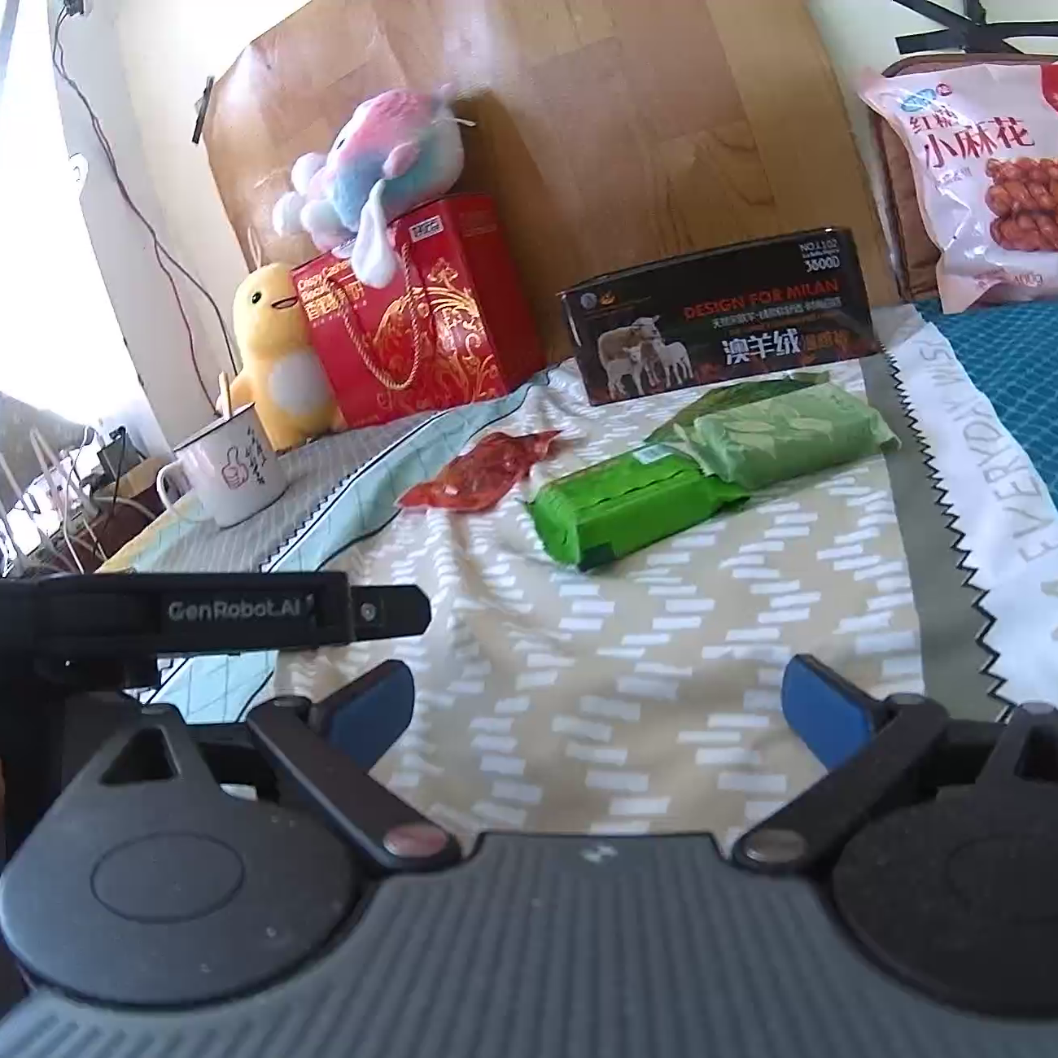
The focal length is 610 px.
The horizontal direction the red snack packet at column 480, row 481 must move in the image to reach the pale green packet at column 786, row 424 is right.
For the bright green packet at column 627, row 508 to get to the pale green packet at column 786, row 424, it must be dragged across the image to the right.
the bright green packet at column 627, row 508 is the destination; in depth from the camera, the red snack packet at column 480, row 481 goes closer
